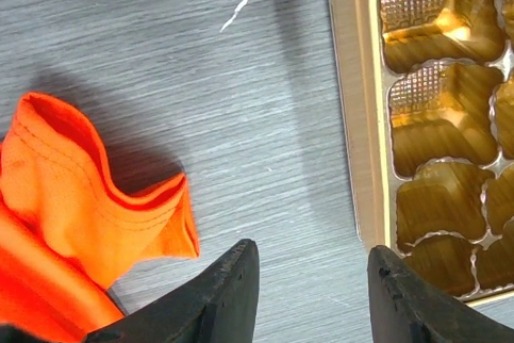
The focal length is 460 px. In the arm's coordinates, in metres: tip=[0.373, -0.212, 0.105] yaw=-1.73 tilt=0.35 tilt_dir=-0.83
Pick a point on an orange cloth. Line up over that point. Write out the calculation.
Orange cloth: at (28, 213)
Going straight down, the gripper lands at: (273, 130)
Error right in the image ≈ -0.113 m
Error up in the image ≈ -0.023 m
Image right, in the arm's axes = (cos(yaw), sin(yaw)) = (cos(-1.73), sin(-1.73)) = (-0.159, -0.987)
Image up, in the arm's axes = (-sin(yaw), cos(yaw)) = (0.987, -0.159)
Move = error right * image right + error up * image up = -0.113 * (-0.159, -0.987) + (-0.023) * (0.987, -0.159) = (-0.005, 0.115) m
New position = tip + move = (0.373, -0.212) + (-0.005, 0.115) = (0.368, -0.097) m
Distance to move = sqrt((-0.005)^2 + 0.115^2) = 0.115 m
Already lined up (within 0.02 m)? 0.115 >= 0.02, so no
